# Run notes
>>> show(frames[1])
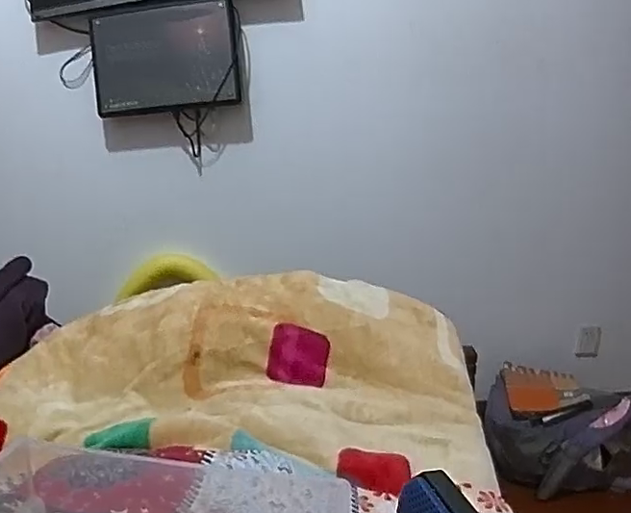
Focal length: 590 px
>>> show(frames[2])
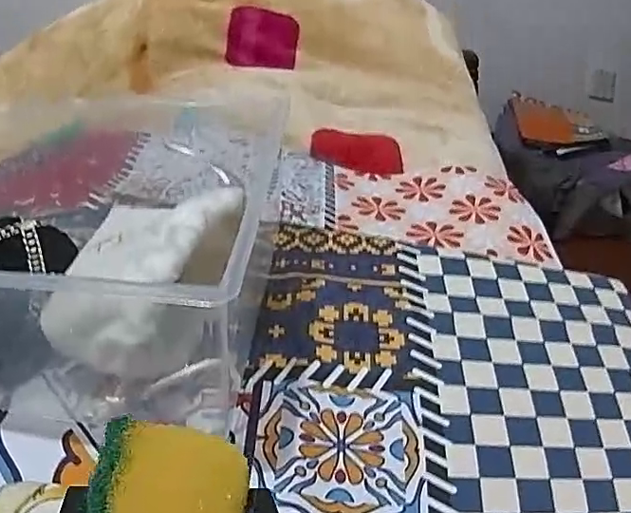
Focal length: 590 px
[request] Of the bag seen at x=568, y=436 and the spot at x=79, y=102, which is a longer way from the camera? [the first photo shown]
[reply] When the bag seen at x=568, y=436 and the spot at x=79, y=102 are compared by camera distance, the farther is the spot at x=79, y=102.
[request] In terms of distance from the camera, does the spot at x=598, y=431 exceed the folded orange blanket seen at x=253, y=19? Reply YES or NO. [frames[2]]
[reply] NO
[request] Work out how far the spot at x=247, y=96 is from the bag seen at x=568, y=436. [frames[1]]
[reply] The distance of the spot at x=247, y=96 from the bag seen at x=568, y=436 is about 1.20 meters.
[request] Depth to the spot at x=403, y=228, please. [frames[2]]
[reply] The depth of the spot at x=403, y=228 is 0.43 meters.
